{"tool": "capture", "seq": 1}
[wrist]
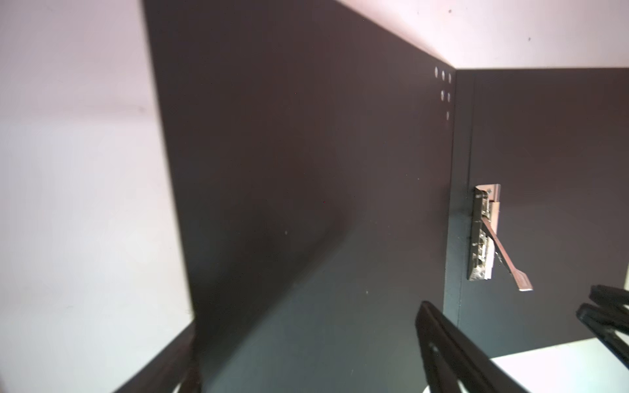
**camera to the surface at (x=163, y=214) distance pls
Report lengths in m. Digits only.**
0.187

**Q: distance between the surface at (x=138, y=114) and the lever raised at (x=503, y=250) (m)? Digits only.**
0.357

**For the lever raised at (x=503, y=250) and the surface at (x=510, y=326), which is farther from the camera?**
surface at (x=510, y=326)

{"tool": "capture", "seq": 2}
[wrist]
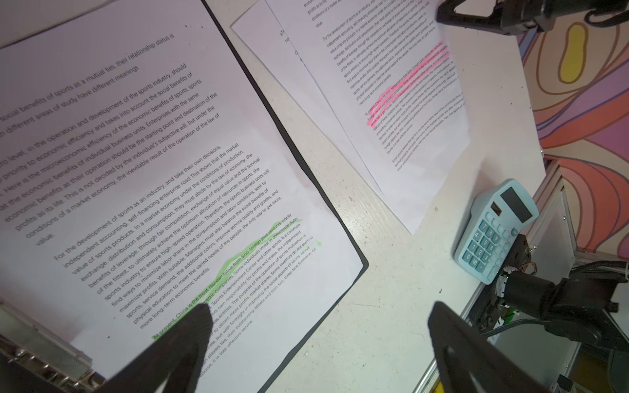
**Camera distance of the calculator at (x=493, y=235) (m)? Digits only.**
0.353

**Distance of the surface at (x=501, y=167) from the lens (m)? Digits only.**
0.388

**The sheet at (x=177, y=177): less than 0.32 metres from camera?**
yes

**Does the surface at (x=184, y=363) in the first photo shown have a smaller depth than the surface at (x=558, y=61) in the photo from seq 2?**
yes

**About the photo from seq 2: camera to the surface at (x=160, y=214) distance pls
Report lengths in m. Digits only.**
0.169

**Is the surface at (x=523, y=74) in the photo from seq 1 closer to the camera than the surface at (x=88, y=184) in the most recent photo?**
no

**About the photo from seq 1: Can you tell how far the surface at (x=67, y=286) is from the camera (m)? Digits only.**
0.186

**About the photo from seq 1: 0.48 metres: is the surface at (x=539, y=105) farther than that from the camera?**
no

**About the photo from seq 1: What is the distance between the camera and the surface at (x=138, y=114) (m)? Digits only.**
0.172

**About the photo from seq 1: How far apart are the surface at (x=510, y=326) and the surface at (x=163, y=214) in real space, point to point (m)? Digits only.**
0.395

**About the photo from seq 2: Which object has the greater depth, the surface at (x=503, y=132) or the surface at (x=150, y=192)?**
surface at (x=503, y=132)

